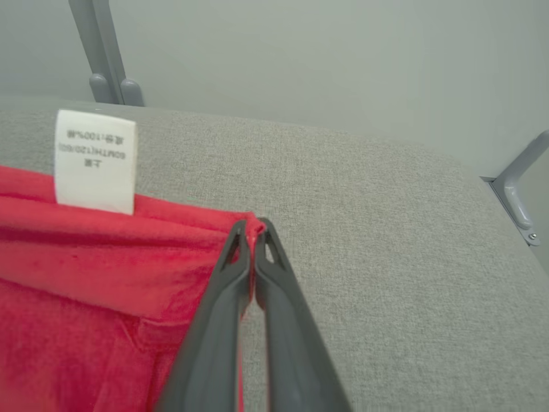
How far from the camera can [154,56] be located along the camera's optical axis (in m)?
0.511

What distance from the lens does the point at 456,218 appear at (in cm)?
26.0

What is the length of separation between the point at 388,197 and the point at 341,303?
11.8 centimetres

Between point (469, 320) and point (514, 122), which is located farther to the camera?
point (514, 122)

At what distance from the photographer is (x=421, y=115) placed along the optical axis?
0.624 metres

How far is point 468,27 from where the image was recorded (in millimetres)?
496

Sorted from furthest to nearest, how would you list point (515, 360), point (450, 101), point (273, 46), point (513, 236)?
point (450, 101), point (273, 46), point (513, 236), point (515, 360)

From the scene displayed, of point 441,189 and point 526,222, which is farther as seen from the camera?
point 526,222

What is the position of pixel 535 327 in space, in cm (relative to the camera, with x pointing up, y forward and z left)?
(-8.4, 20.7, -18.0)

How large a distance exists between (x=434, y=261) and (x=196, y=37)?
0.507 metres

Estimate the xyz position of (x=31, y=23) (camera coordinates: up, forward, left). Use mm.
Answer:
(344, 460, 454)

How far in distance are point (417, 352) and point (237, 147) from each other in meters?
0.208

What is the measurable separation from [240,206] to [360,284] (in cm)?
9.9

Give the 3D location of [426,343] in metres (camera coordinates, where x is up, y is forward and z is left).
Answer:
(-0.083, 0.179, -0.092)

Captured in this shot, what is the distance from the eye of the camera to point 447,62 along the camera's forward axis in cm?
53.9

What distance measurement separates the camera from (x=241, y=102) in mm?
588

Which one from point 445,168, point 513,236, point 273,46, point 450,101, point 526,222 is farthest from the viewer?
point 526,222

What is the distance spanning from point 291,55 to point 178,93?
0.240 m

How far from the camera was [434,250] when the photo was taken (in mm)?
228

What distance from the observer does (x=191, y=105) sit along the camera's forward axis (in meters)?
0.591

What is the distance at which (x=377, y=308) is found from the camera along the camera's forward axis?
0.609 feet

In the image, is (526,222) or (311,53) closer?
(311,53)

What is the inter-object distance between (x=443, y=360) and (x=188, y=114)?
11.84 inches
